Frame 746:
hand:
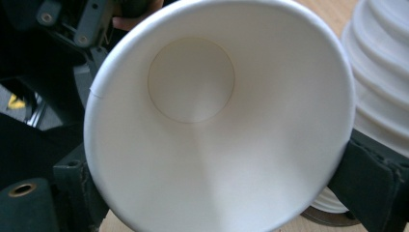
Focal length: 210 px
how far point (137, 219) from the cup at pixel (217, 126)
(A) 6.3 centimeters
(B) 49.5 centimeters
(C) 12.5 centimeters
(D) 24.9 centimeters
A
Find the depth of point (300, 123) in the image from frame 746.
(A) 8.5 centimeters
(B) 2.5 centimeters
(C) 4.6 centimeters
A
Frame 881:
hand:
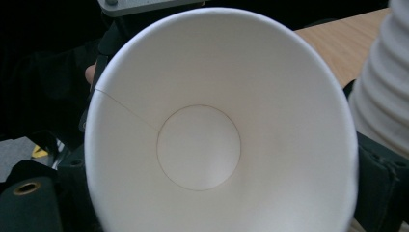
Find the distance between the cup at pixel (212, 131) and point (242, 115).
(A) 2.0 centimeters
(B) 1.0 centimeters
A
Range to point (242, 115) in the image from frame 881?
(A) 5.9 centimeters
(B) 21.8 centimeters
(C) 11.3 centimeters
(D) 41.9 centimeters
C
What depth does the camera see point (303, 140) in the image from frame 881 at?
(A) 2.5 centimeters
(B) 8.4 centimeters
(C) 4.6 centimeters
B
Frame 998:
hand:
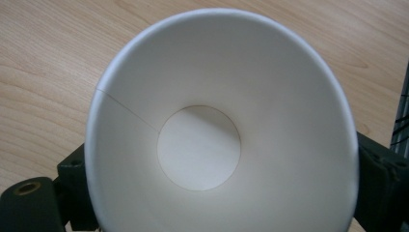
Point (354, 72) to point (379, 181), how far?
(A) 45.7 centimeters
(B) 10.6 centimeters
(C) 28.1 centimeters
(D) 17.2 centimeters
D
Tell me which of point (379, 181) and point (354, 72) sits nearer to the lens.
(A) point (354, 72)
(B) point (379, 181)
B
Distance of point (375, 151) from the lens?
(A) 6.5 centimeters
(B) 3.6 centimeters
A
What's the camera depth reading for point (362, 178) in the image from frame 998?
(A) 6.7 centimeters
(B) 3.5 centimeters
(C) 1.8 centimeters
A
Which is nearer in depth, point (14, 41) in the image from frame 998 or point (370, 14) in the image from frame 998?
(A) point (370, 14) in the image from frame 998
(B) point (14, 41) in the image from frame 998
B
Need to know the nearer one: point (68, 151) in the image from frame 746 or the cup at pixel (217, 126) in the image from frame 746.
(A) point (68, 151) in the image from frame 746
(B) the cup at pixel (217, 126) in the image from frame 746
B
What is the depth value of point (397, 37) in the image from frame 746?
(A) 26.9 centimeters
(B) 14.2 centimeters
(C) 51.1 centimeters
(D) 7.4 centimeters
D
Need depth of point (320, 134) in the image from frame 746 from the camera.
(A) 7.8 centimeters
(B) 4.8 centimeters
A
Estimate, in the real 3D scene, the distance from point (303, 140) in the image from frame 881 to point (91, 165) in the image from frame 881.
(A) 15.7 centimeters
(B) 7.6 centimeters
B
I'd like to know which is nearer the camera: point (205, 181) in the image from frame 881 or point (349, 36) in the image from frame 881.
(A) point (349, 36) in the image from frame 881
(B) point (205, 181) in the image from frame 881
B
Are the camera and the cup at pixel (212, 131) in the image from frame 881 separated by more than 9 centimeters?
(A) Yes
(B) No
A
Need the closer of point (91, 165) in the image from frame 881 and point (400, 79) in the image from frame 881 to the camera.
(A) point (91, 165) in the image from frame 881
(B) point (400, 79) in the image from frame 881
A
